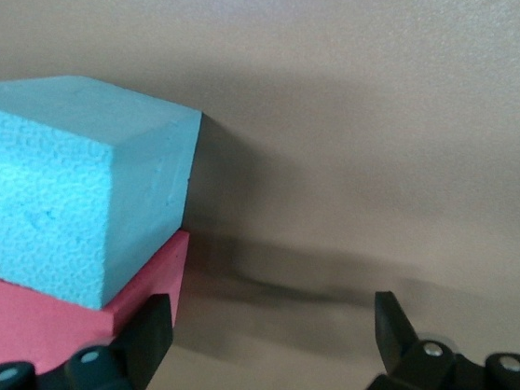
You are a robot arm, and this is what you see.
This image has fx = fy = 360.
Measured at the fingertips, my distance to the light blue block located at (85, 180) is 9.7 cm.
